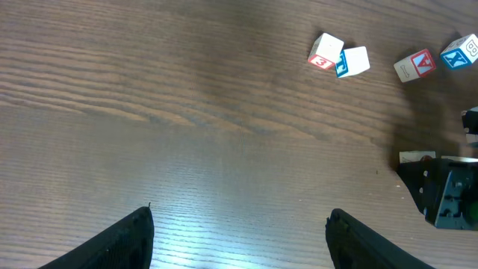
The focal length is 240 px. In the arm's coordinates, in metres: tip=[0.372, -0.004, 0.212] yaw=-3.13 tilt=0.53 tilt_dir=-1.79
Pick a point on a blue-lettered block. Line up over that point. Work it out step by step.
Blue-lettered block: pixel (455, 59)
Where the gripper would land: (217, 171)
Offset right in the picture ≈ 0.330 m
Offset up in the picture ≈ 0.155 m
Picture right, in the arm's axes = (cos(yaw), sin(yaw)) = (cos(-3.13), sin(-3.13)) = (-1.000, -0.012)
Picture up, in the arm's axes = (-sin(yaw), cos(yaw)) = (0.012, -1.000)
Move = offset right * picture right + offset up * picture up = 0.330 * (-1.000, -0.012) + 0.155 * (0.012, -1.000) = (-0.328, -0.159) m
Goal = tip + move = (0.372, -0.004) + (-0.328, -0.159) = (0.044, -0.163) m
Distance to move = sqrt((-0.328)^2 + (-0.159)^2) = 0.365 m
Lined up before moving (within 0.02 m)? 0.365 >= 0.02, so no
